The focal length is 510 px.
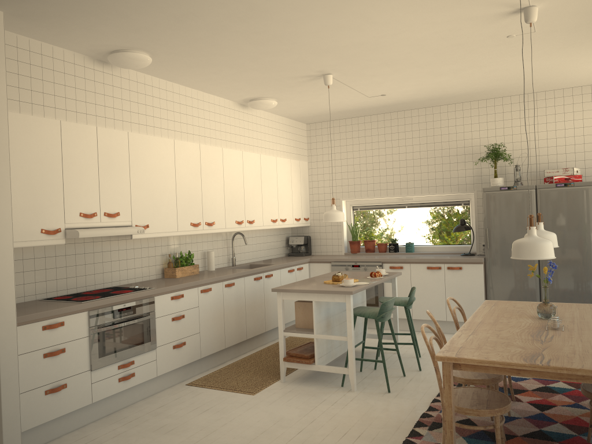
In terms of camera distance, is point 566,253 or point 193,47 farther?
point 566,253

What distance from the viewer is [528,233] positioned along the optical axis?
282 centimetres

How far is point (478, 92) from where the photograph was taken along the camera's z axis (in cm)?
608

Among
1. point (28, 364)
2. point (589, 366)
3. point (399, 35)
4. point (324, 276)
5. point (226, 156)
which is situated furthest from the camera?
point (226, 156)

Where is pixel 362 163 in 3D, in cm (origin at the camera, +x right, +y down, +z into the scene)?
(95, -78, 729)

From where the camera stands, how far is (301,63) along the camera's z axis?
467cm

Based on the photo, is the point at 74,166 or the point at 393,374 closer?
the point at 74,166

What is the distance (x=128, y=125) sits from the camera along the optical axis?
15.0ft

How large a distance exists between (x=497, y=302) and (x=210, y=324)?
8.88 ft

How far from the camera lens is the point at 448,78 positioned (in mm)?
5417

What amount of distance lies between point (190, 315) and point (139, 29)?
101 inches

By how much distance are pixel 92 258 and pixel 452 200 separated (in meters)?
4.58

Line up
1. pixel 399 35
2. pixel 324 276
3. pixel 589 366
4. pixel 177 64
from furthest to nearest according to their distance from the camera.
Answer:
pixel 324 276, pixel 177 64, pixel 399 35, pixel 589 366

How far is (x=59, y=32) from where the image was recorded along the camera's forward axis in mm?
3673

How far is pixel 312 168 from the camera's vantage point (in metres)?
7.67

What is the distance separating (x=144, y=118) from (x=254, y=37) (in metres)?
1.44

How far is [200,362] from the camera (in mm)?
5059

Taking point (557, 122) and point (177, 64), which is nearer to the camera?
point (177, 64)

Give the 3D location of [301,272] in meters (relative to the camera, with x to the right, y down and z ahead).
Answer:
(0.07, 0.73, 6.90)

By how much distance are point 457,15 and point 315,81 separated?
1894mm

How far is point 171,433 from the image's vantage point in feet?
12.0

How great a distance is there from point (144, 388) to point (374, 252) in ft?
12.9

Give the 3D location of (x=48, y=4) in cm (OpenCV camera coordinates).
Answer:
(-155, -134, 322)
